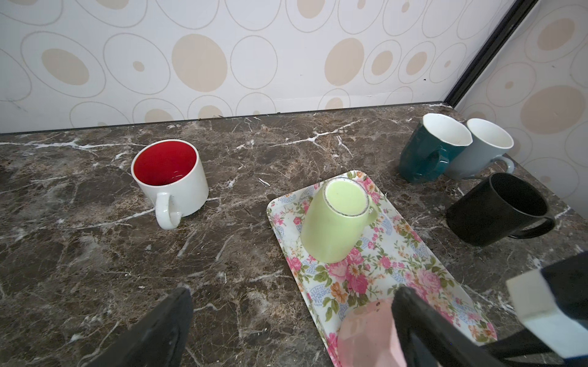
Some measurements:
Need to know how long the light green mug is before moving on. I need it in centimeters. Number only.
11.8
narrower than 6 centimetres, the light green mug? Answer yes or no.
No
